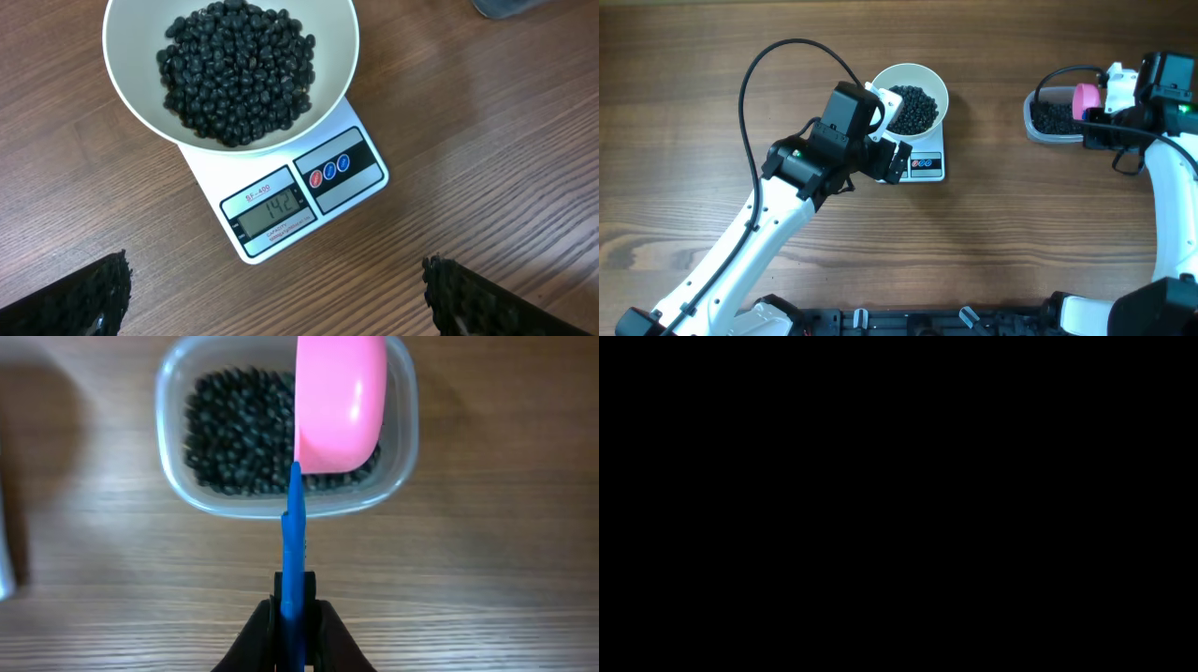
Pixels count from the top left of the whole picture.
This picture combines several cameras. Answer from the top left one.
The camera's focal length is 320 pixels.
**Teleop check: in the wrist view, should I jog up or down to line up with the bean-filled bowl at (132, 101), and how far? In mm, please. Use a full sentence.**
The tool-frame vertical offset from the gripper line to the bean-filled bowl at (132, 101) comes out to 16 mm up.

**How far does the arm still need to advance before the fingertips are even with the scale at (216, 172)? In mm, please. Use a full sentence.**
Along the gripper's pointing direction, the scale at (216, 172) lies ahead of the fingertips by 169 mm.

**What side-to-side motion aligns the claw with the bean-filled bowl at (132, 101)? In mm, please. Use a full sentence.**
Laterally, the bean-filled bowl at (132, 101) lies away from the gripper tips by 98 mm to the left.

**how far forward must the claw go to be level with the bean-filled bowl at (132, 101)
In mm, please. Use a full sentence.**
To be level with the bean-filled bowl at (132, 101), the gripper must still advance 130 mm.

